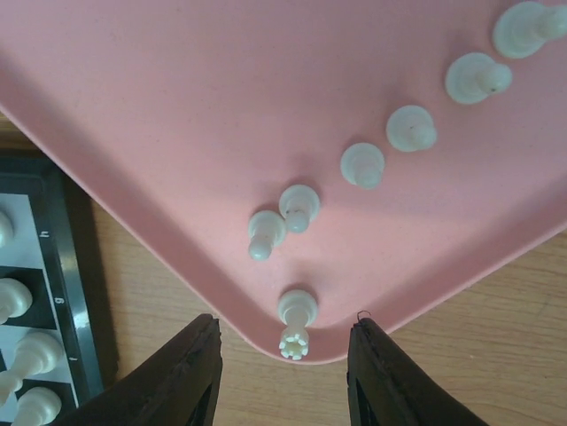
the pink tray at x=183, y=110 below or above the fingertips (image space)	above
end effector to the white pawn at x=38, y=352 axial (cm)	3.8
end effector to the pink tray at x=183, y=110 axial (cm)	6.1
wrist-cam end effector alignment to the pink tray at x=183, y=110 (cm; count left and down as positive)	[4.0, -5.0]
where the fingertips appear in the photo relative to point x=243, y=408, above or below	above
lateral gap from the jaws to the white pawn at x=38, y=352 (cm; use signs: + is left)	11.1
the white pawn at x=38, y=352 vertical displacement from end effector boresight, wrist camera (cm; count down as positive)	5.1
